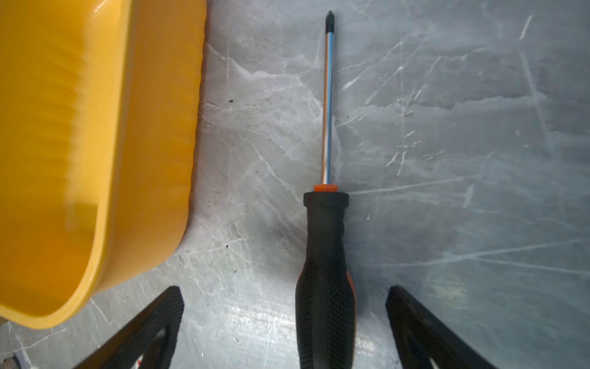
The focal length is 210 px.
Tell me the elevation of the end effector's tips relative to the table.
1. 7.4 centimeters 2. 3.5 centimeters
2

